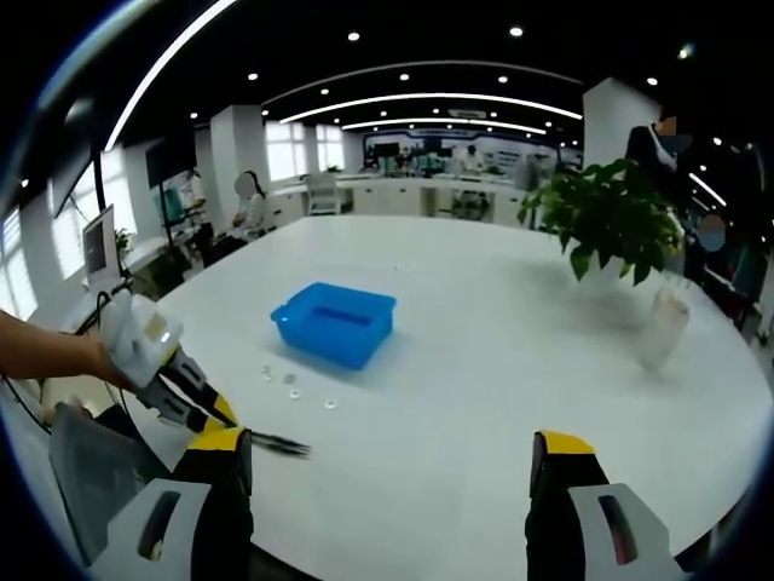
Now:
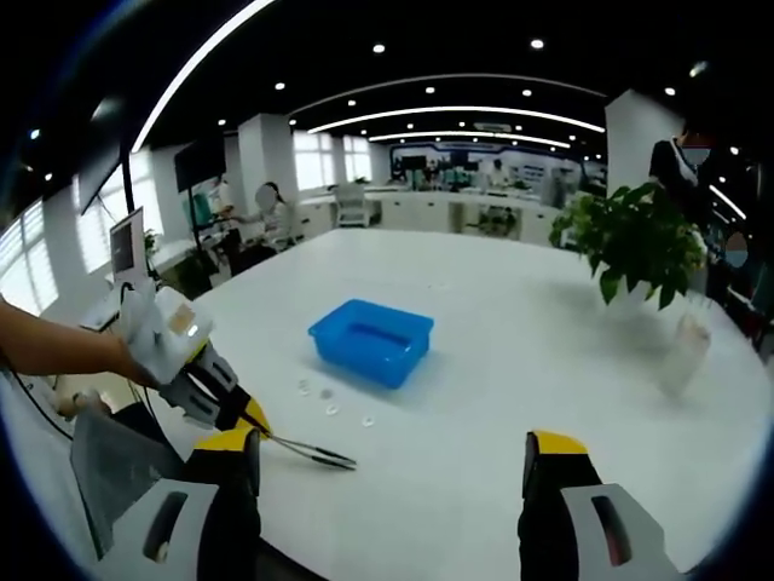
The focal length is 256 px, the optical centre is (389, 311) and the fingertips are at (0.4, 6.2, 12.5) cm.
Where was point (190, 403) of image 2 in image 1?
[164, 405]
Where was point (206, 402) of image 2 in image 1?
[178, 404]
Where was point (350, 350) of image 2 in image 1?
[313, 333]
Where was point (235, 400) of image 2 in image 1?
[204, 398]
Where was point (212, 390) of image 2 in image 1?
[184, 390]
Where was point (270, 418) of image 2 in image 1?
[236, 412]
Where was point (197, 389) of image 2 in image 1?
[170, 391]
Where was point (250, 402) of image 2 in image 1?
[218, 398]
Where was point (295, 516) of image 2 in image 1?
[262, 503]
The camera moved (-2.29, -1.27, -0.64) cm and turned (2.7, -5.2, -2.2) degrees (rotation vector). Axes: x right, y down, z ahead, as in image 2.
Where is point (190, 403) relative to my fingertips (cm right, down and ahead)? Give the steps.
Match in image 1: (164, 405)
Lens distortion: too large to triangulate
Estimated depth ≈ 17.3 cm
Right of the camera ≈ -18.5 cm
Down from the camera ≈ 8.5 cm
From the fingertips = (right, down, depth) − fingertips = (-18.5, 8.5, 17.3) − (0.4, 6.2, 12.5) = (-18.9, 2.3, 4.8) cm
Between the fingers? no
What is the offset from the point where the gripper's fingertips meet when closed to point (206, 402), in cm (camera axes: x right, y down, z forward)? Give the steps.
Match in image 1: (178, 404)
Lens distortion: too large to triangulate
Estimated depth ≈ 18.9 cm
Right of the camera ≈ -17.7 cm
Down from the camera ≈ 8.7 cm
From the fingertips = (right, down, depth) − fingertips = (-17.7, 8.7, 18.9) − (0.4, 6.2, 12.5) = (-18.1, 2.5, 6.4) cm
Between the fingers? no
